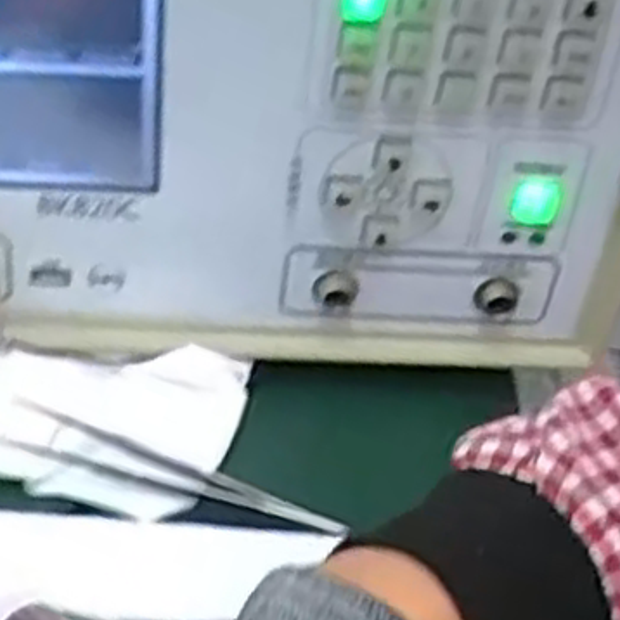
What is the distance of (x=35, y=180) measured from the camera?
15.25 inches

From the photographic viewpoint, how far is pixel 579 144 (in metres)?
0.39

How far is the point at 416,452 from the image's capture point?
436 mm

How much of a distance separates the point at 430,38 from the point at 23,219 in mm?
151

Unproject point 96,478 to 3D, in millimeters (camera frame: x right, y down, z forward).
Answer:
(-73, 58, 379)

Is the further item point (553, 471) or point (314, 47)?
point (314, 47)

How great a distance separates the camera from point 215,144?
420 mm

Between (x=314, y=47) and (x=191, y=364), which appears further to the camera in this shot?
(x=191, y=364)

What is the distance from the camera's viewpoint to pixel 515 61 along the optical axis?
14.61 inches

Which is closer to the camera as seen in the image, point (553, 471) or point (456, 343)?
point (553, 471)

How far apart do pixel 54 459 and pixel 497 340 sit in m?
0.17

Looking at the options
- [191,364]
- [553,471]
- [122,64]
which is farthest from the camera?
[191,364]

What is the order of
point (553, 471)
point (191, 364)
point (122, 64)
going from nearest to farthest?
point (553, 471), point (122, 64), point (191, 364)

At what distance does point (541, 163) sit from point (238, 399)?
0.437 feet

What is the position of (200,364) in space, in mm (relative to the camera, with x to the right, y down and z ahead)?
(-41, 20, 415)

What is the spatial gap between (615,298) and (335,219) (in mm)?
109

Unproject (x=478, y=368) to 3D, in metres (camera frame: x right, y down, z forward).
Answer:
(0.063, 0.022, 0.438)

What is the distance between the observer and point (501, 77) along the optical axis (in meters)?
0.37

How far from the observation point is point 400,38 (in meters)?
0.36

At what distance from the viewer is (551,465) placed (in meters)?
0.32

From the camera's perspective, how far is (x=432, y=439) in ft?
1.43

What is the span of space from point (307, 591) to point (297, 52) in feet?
0.60
